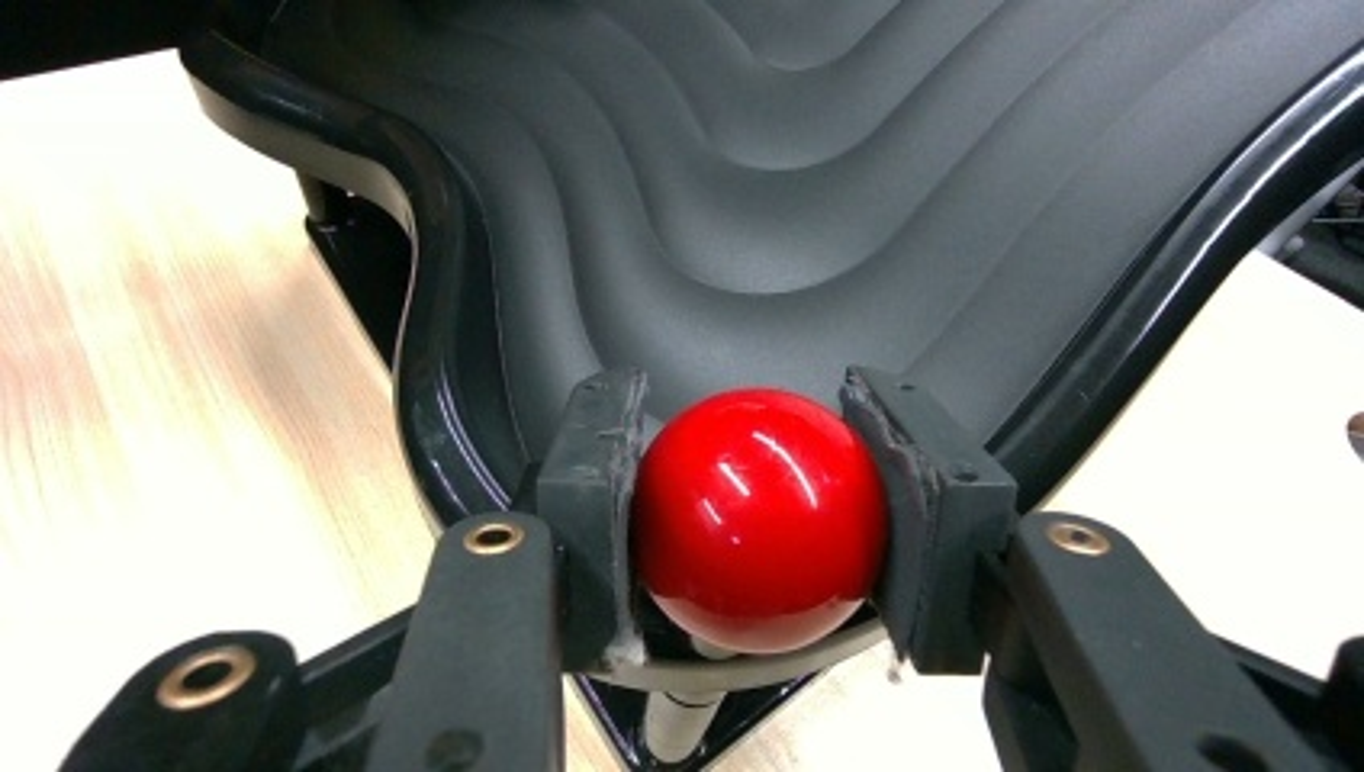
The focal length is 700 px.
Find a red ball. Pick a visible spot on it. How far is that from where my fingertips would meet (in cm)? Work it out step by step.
Where the fingertips would meet: pixel (736, 426), depth ≈ 11.2 cm
Red ball: pixel (760, 496), depth ≈ 8.1 cm
Forward = object depth − fingertip depth = 8.1 − 11.2 = -3.1 cm
Right of the fingertips ≈ 0.0 cm
Down from the fingertips ≈ 0.6 cm
Straight-line distance = √(forward² + right² + down²) = √((-3.1)² + 0.0² + 0.6²) = 3.2 cm
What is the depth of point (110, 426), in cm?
24.3
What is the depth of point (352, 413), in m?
0.255
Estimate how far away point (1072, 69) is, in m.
0.144
